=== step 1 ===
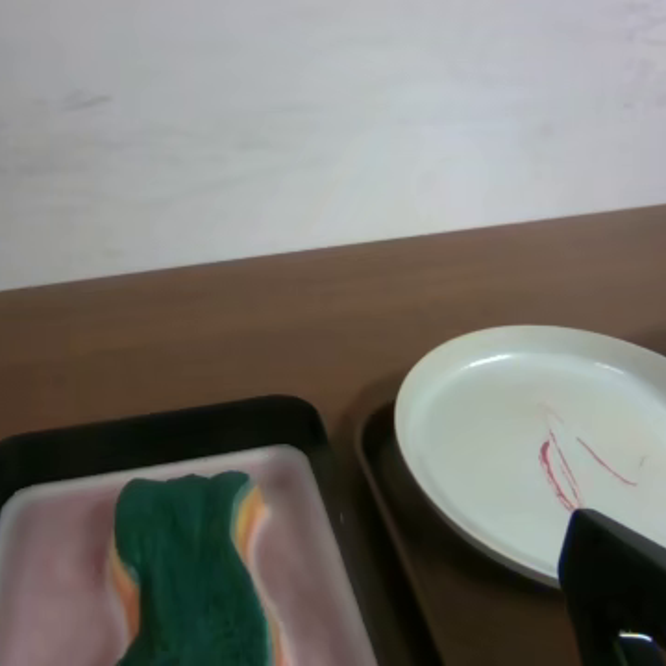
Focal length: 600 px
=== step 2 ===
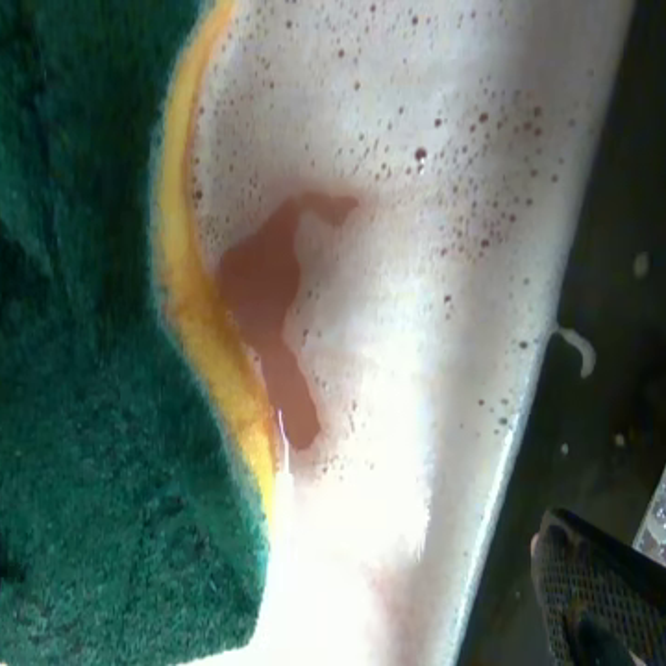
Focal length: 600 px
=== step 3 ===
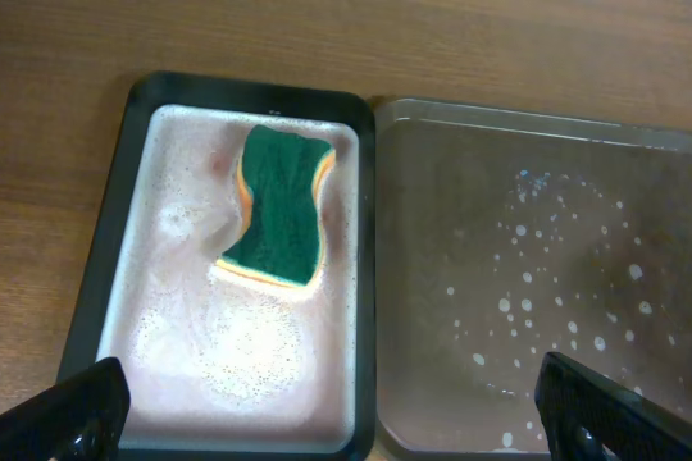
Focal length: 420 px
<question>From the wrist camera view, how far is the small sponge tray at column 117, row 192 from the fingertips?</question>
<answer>The small sponge tray at column 117, row 192 lies roughly 27.5 cm from the fingertips.</answer>
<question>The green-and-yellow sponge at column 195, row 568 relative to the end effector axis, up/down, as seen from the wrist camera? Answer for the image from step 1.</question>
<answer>Seen from the wrist camera, the green-and-yellow sponge at column 195, row 568 sits off the gripper axis vertically, at 13.2 cm down.</answer>
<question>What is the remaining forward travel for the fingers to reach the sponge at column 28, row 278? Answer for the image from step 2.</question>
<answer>The axial distance from the jaws to the sponge at column 28, row 278 is 0.8 cm.</answer>
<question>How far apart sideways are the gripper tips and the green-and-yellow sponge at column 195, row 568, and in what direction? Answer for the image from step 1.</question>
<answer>With respect to the gripper tips, the lateral displacement of the green-and-yellow sponge at column 195, row 568 is 3.2 cm to the left.</answer>
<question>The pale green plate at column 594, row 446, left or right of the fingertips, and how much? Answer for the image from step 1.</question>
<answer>For the fingers to line up with the pale green plate at column 594, row 446, the hand should shift 18.1 cm to the right.</answer>
